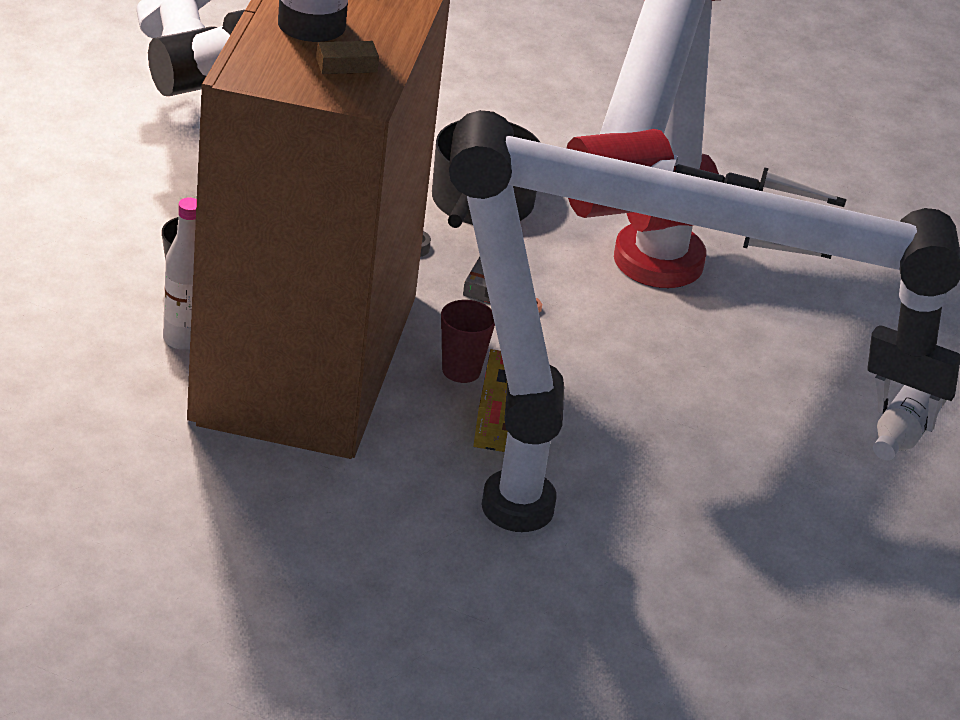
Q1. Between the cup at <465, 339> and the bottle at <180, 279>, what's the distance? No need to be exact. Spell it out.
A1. Forty-one centimetres.

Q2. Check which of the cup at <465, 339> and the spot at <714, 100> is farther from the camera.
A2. The spot at <714, 100>.

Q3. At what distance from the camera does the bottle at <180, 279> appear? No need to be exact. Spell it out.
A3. Three hundred twenty-seven centimetres.

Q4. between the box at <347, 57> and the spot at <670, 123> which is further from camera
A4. The spot at <670, 123>.

